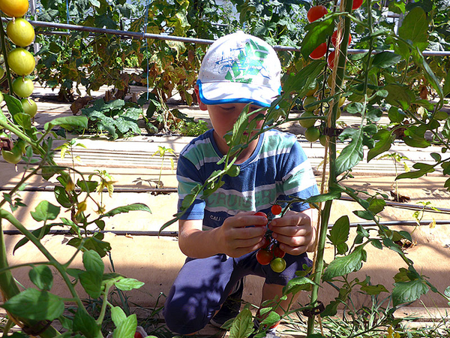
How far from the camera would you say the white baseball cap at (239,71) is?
47.6 inches
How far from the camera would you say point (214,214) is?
53.9 inches
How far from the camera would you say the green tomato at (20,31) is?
30.5 inches
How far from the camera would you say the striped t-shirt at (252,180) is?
52.3 inches
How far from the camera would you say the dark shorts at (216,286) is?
50.8 inches
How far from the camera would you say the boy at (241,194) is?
52.4 inches
